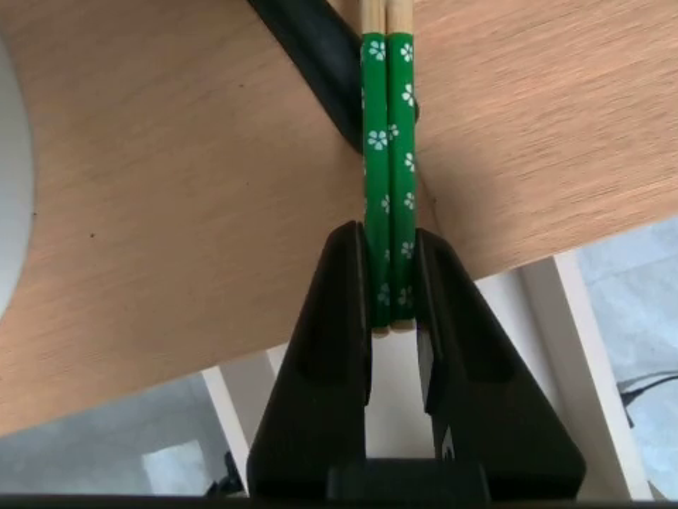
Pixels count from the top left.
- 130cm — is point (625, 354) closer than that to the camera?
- yes
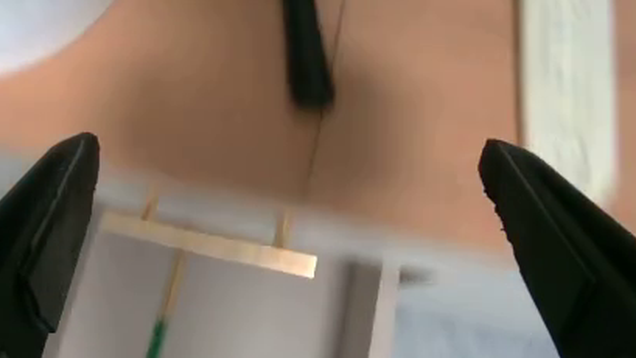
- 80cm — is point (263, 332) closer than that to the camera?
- yes
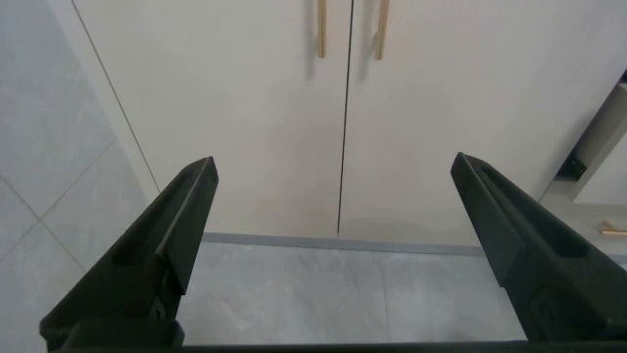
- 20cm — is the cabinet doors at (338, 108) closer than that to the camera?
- no
